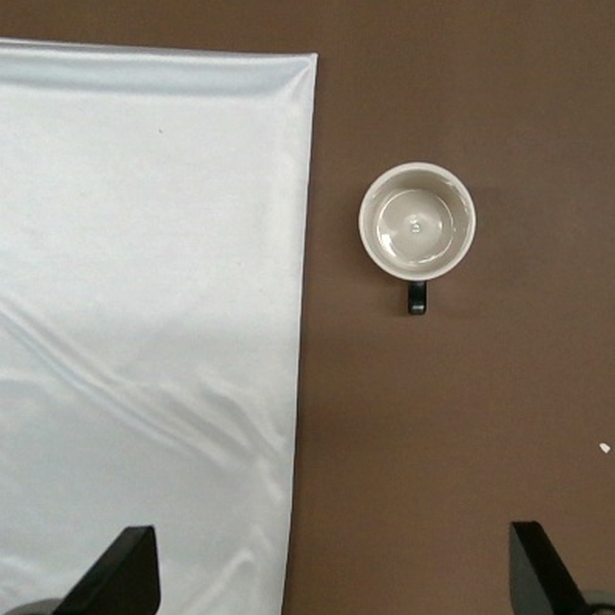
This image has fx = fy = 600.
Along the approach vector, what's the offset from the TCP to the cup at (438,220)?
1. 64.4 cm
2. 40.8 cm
2
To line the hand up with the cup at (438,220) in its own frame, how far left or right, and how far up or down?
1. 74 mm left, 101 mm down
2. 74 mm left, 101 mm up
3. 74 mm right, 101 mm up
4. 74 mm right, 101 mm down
3
